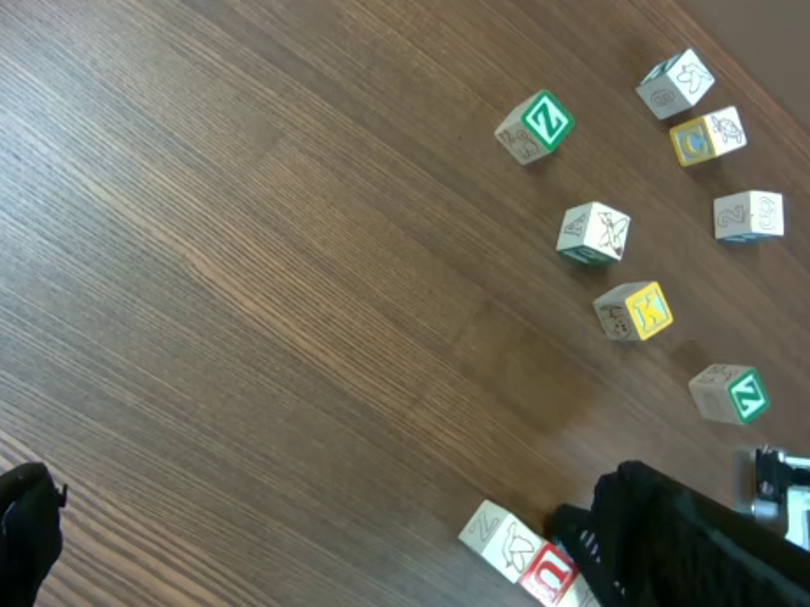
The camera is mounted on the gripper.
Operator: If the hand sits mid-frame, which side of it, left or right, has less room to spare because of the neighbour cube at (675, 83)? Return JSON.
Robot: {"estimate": "right"}
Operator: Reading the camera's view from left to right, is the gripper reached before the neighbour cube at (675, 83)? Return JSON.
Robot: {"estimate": "yes"}
